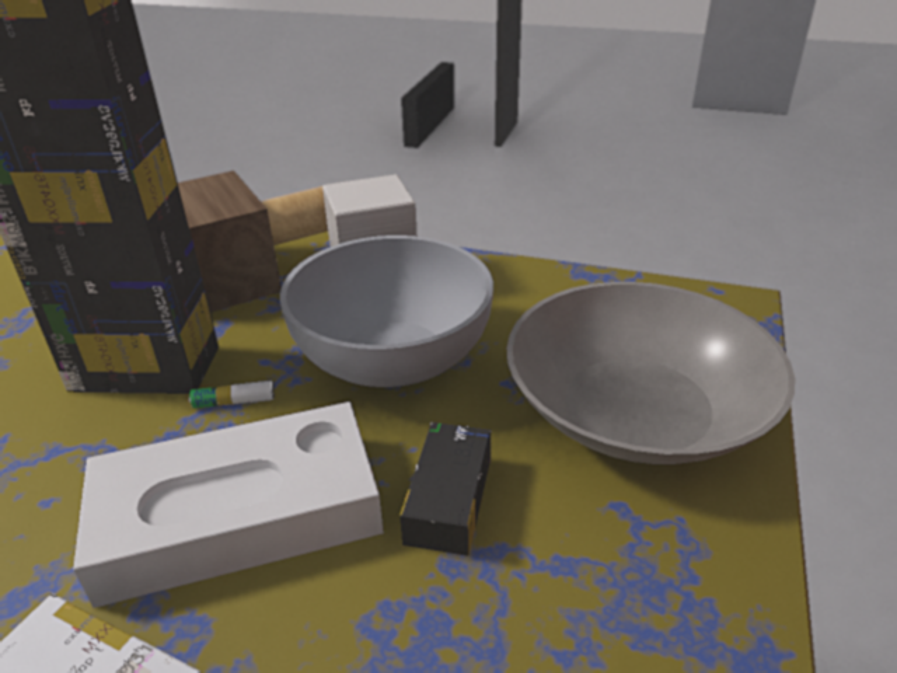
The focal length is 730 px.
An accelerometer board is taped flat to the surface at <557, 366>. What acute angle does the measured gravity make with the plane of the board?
51°
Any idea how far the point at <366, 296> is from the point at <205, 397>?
118 millimetres
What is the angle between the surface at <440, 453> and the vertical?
90°
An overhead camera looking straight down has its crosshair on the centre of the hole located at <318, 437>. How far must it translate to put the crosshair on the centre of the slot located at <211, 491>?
54 millimetres
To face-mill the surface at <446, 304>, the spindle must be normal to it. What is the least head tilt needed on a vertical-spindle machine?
47°
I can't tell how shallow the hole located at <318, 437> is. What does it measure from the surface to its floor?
6 millimetres
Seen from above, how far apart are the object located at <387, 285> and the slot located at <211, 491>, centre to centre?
146 millimetres
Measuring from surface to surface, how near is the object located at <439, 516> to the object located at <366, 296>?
29 millimetres
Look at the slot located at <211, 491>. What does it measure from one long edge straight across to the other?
28 millimetres
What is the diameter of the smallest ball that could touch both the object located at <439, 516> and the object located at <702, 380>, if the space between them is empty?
23 millimetres
